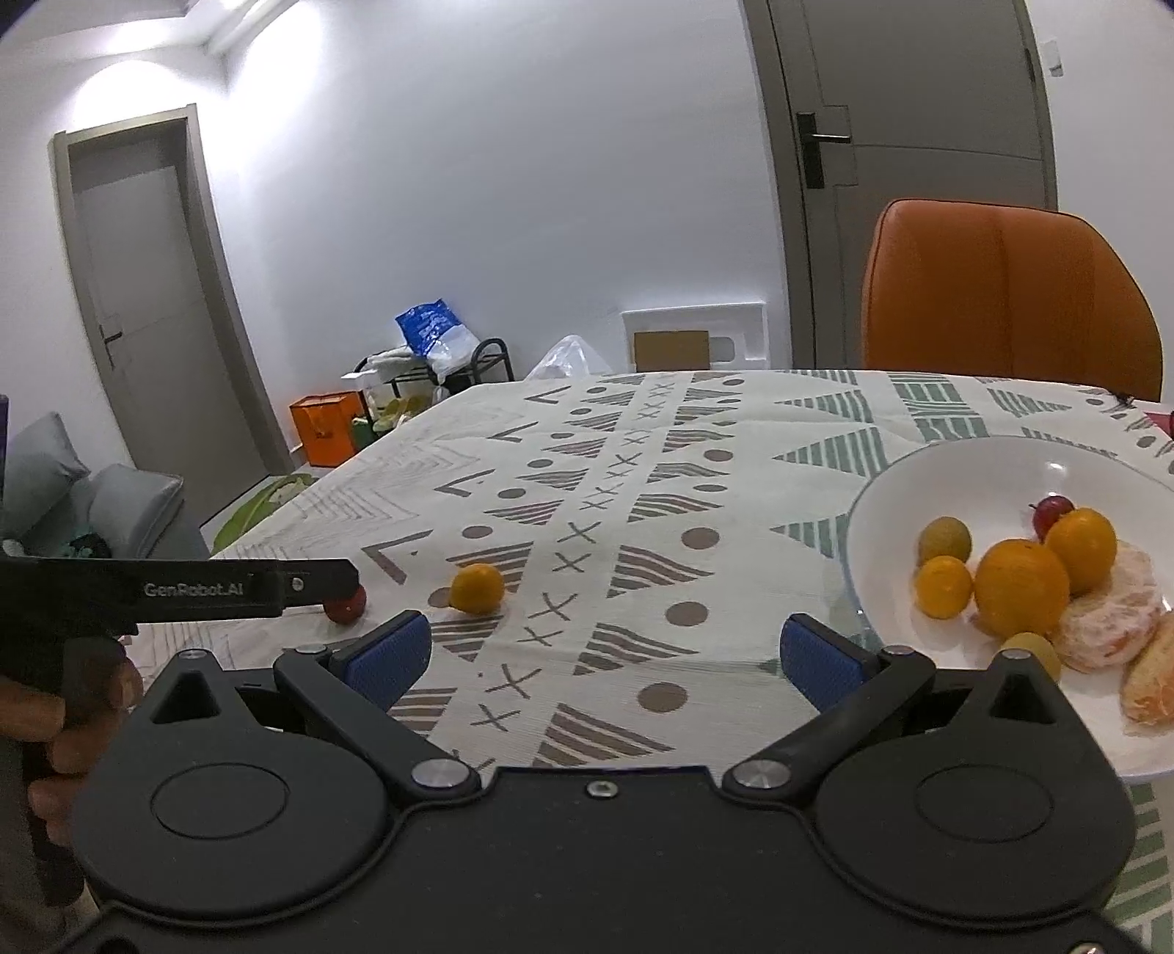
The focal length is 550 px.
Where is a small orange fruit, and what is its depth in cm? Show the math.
Location: (478, 588)
Edge pixels: (476, 563), (476, 614)
Size in pixels = 614 - 563 = 51 px
Real size: about 2.4 cm
Depth = focal length * real size / size in pixels = 550 * 2.4 / 51 = 25.9 cm
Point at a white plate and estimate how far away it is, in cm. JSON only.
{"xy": [984, 481], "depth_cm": 22.7}
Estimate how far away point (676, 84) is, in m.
1.288
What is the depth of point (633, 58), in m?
1.279
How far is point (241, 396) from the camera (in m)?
2.313
